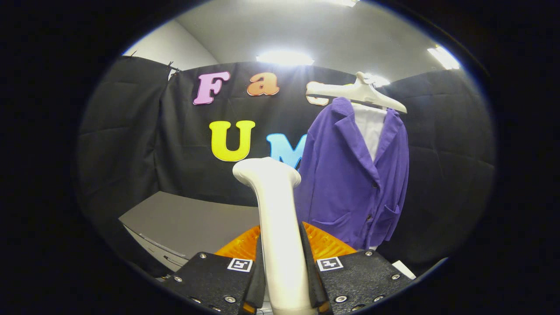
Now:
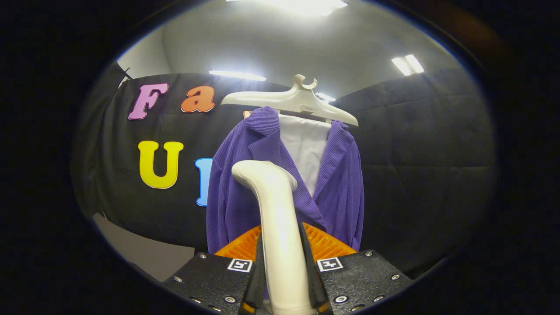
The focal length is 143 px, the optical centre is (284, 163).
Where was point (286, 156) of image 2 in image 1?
[358, 132]
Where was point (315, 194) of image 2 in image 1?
[375, 160]
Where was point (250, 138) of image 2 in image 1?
[334, 118]
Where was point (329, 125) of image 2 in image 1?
[385, 112]
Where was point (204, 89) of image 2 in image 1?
[267, 75]
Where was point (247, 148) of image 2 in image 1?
[334, 126]
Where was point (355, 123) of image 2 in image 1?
[404, 110]
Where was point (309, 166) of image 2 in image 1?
[372, 140]
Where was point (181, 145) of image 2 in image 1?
[253, 123]
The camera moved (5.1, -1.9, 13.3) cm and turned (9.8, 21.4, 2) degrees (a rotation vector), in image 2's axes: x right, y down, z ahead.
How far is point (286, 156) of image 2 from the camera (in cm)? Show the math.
Match in image 1: (358, 132)
Lens distortion: too large to triangulate
Depth by eye: about 25.6 cm
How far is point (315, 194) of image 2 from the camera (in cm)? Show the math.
Match in image 1: (375, 160)
Lens distortion: too large to triangulate
Depth by eye: about 27.0 cm
